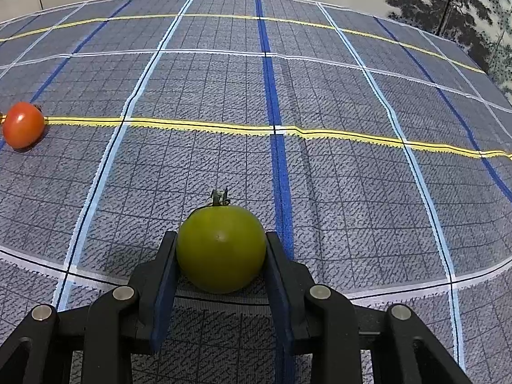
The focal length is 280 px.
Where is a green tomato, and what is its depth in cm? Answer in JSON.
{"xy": [220, 248], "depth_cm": 9.6}
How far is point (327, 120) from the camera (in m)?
0.184
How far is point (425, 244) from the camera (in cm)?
12.1
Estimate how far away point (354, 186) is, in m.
0.148
